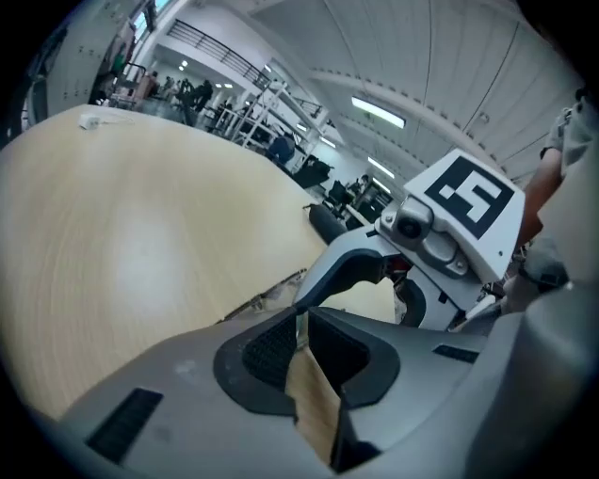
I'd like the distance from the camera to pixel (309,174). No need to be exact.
roughly 1393 mm
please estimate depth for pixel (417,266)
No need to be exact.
roughly 103 mm
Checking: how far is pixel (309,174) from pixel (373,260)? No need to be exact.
roughly 1435 mm
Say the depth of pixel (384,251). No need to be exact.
roughly 128 mm
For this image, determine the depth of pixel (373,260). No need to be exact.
roughly 138 mm
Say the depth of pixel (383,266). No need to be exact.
roughly 140 mm
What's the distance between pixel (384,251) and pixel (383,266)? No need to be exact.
roughly 23 mm
